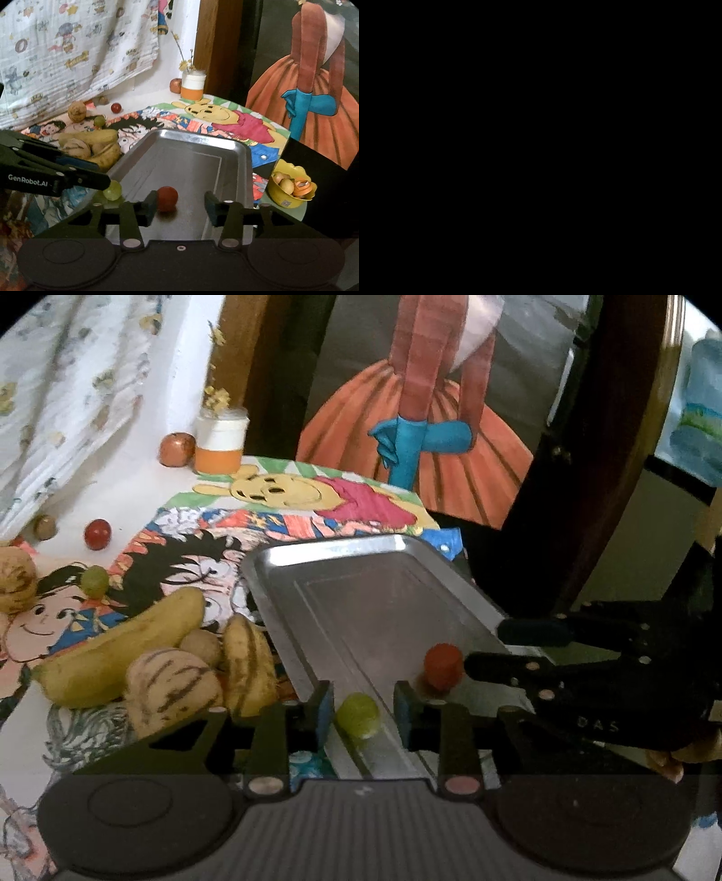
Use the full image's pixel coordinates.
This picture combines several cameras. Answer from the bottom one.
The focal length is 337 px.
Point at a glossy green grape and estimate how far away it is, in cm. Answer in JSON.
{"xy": [358, 714], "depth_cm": 17.5}
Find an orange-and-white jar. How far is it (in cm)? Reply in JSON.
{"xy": [222, 444], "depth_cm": 42.3}
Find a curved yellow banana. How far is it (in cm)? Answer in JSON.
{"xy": [122, 650], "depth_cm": 14.6}
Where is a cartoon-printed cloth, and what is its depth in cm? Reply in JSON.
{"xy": [278, 520], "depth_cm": 35.7}
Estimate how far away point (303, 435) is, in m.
0.71
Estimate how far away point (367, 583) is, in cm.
30.6
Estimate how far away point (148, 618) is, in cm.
16.9
